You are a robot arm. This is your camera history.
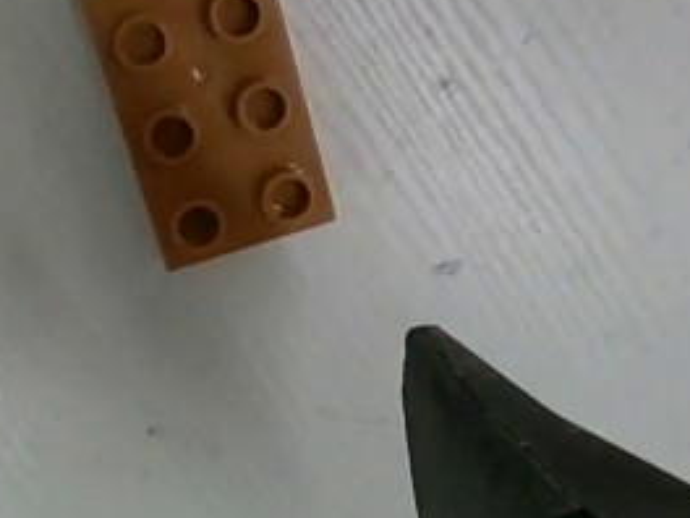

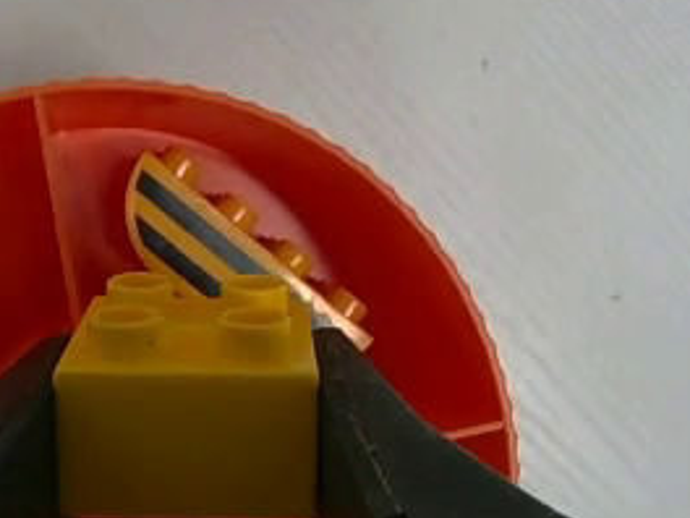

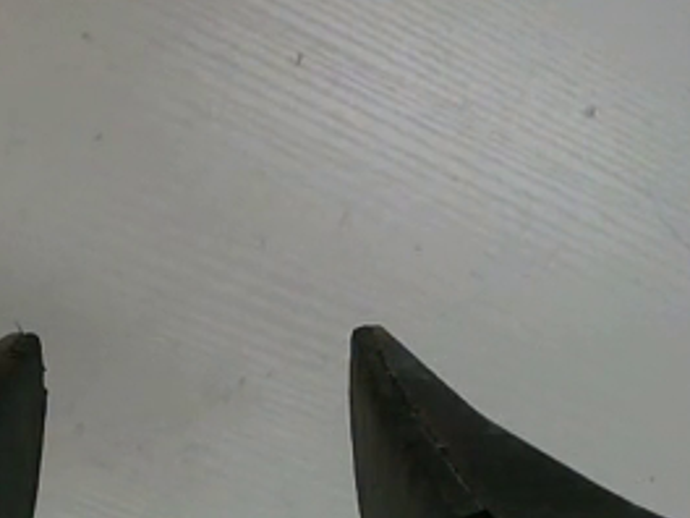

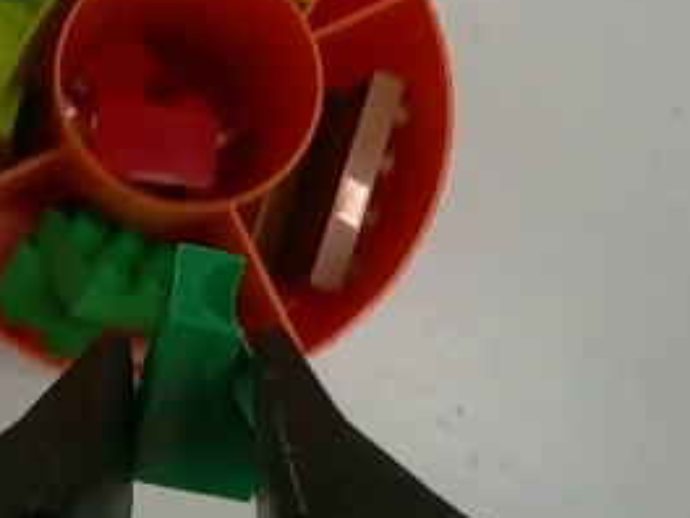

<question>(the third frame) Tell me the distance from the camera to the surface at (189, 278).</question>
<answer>0.293 m</answer>
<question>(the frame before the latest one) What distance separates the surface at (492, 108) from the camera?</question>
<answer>0.305 m</answer>
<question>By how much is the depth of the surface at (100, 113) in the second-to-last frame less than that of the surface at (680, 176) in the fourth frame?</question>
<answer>0.127 m</answer>
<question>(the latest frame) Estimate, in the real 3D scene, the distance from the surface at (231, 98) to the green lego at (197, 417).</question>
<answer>0.137 m</answer>
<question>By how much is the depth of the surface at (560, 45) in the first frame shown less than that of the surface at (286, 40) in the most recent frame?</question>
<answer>0.054 m</answer>
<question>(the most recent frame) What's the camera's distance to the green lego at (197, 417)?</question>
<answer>0.145 m</answer>
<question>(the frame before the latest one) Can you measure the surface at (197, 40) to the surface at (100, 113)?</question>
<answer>0.034 m</answer>
